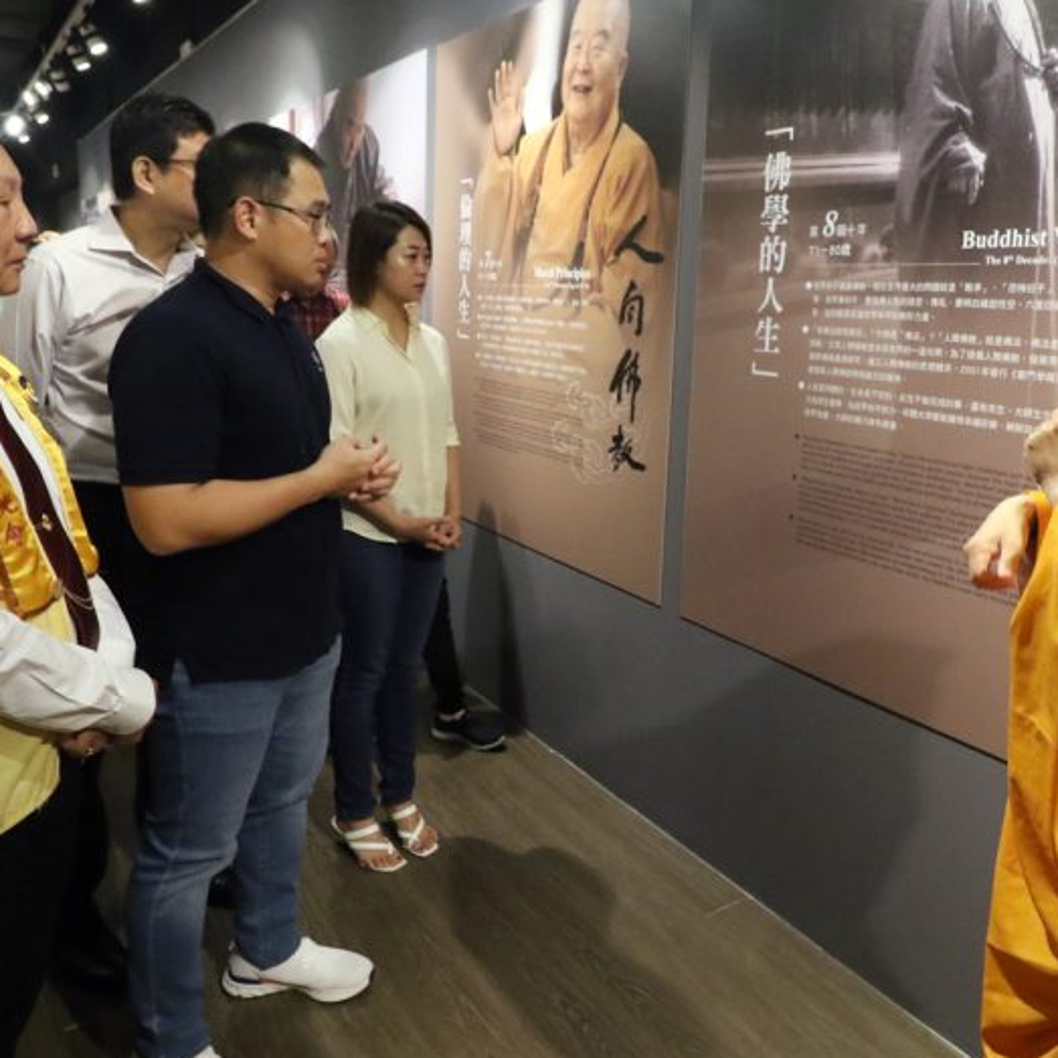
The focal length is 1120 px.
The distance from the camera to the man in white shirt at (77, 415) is 2.1 m.
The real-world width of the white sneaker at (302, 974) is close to 0.1 m.
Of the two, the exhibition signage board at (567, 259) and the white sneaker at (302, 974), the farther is the exhibition signage board.
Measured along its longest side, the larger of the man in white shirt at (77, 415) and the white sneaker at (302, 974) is the man in white shirt.
